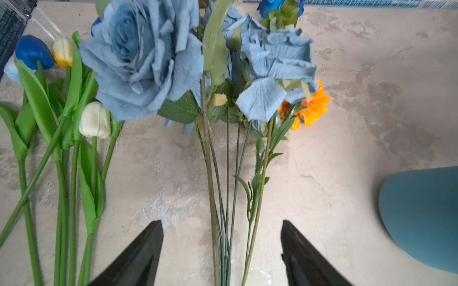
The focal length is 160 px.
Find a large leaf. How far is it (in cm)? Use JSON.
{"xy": [182, 111], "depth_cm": 14.4}
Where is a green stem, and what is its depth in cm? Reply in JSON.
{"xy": [37, 266], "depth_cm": 17.0}
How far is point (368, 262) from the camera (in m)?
0.187
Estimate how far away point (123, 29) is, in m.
0.102
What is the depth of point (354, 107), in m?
0.253
